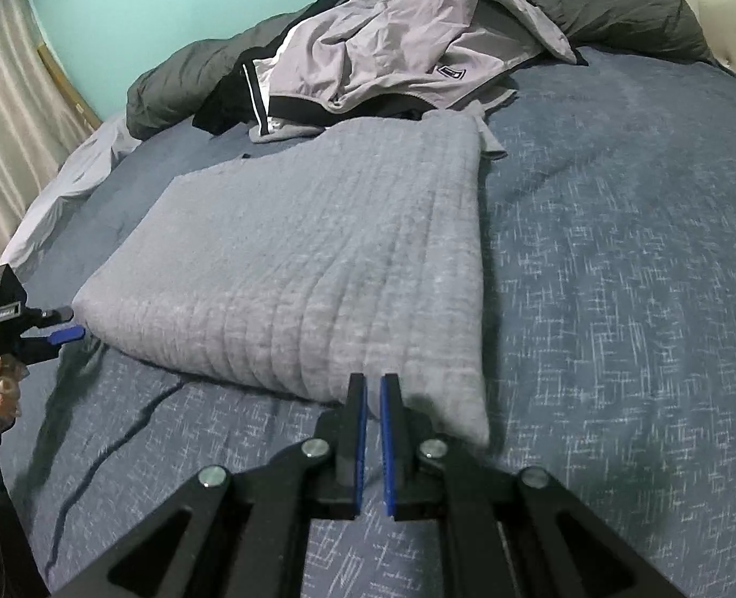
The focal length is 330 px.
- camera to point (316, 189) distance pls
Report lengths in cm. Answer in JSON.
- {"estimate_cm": 28.4}
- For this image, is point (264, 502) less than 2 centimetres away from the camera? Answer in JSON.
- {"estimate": false}
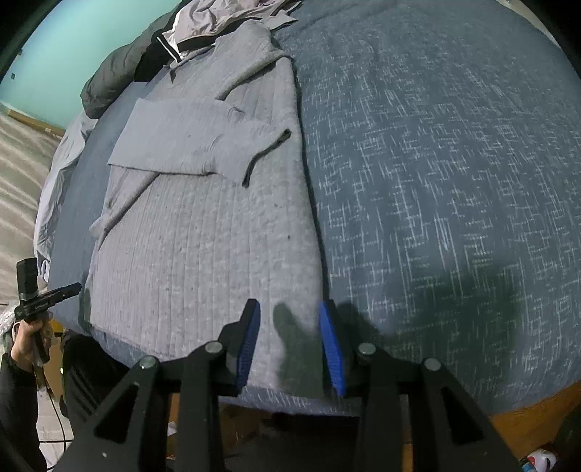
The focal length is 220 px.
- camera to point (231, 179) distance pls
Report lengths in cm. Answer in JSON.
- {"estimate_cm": 19.7}
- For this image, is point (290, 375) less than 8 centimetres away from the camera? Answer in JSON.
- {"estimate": false}
